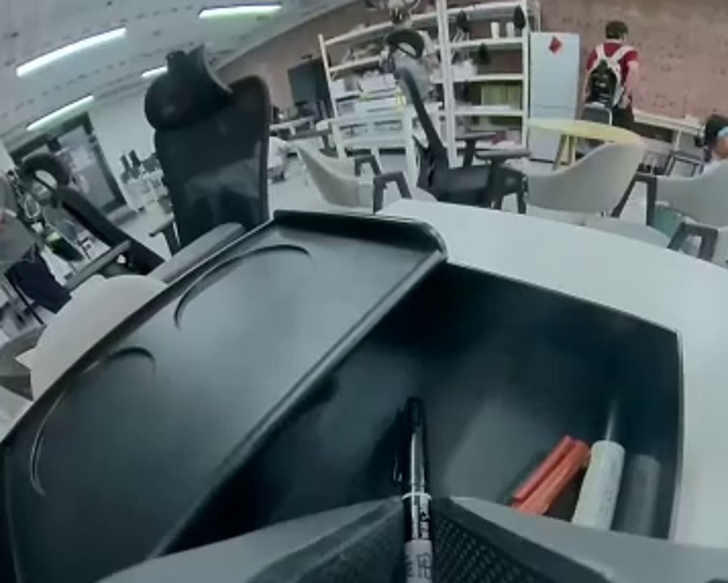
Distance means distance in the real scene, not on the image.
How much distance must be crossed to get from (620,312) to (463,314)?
78 mm

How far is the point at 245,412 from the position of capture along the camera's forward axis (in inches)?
3.72

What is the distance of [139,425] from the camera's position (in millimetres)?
99

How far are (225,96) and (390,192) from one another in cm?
68.8

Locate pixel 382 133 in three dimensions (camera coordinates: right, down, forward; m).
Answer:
(0.137, -1.442, 2.729)

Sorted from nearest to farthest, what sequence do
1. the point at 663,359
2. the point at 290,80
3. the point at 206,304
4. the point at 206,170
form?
the point at 663,359 < the point at 206,304 < the point at 206,170 < the point at 290,80

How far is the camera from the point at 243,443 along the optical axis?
0.085 m

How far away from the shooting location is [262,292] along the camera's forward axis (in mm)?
156

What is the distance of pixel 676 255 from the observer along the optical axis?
0.224 m

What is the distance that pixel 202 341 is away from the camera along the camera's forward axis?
0.438 feet

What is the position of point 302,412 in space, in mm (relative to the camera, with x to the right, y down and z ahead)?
(-22, 41, 99)

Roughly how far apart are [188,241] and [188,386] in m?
1.018

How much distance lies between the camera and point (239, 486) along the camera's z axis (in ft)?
0.265

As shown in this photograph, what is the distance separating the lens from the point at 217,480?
0.077 m

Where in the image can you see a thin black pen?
(414,518)

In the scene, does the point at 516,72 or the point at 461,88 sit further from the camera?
the point at 461,88

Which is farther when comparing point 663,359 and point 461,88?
point 461,88

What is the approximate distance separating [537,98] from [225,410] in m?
4.152
